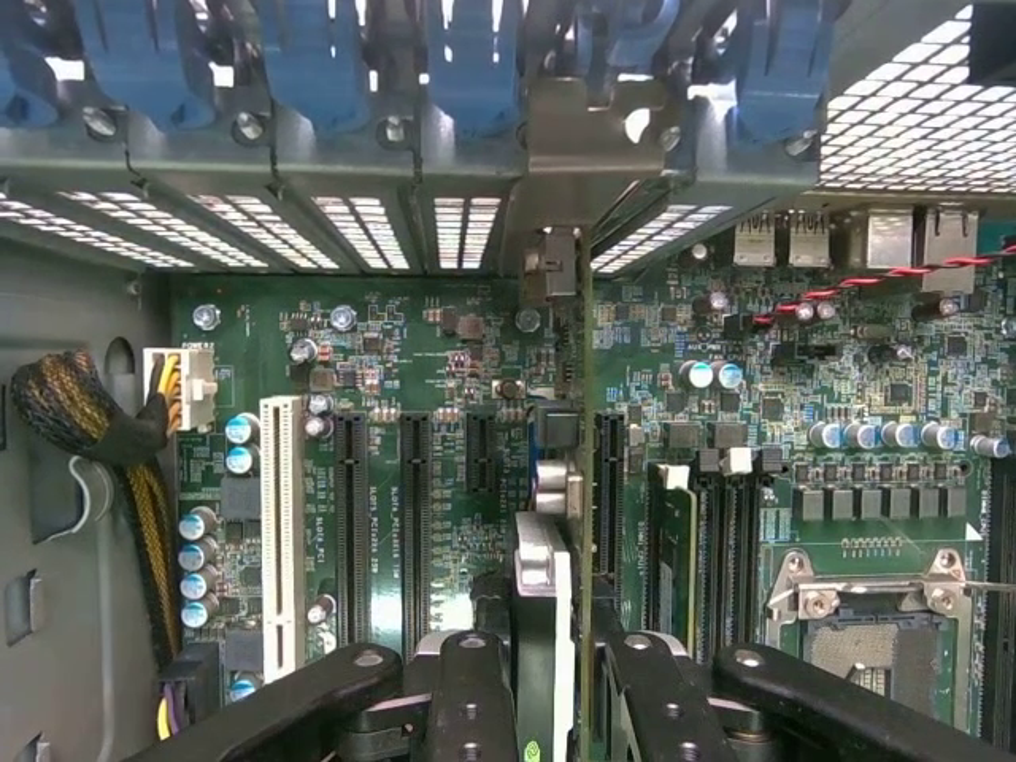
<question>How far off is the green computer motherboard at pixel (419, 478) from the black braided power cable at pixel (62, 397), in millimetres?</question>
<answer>100</answer>
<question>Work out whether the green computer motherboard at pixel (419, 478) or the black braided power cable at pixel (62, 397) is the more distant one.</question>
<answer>green computer motherboard</answer>
